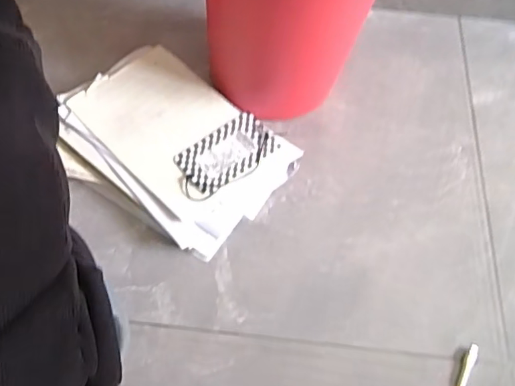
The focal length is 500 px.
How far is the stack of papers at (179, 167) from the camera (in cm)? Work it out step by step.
Opposite edges: (76, 87), (252, 218)
True span: about 30.9 cm
Span in pixels = sqrt((252 - 76)^2 + (218 - 87)^2) = 219 px
Distance = focal length * true span / span in pixels = 500 * 30.9 / 219 = 70.5 cm
